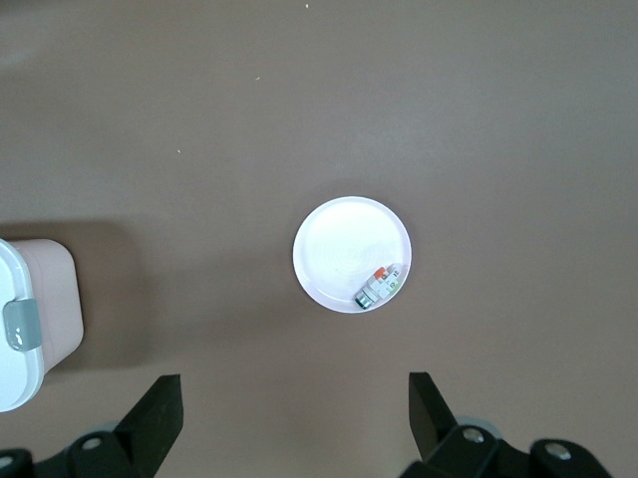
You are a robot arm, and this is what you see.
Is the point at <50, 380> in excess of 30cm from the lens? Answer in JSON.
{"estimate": true}

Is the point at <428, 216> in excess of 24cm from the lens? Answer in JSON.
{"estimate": true}

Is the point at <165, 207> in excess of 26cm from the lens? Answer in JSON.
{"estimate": true}

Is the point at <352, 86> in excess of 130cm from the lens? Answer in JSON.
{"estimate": false}

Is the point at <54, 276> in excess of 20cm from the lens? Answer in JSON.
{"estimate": true}

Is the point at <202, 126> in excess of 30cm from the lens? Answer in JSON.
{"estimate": true}

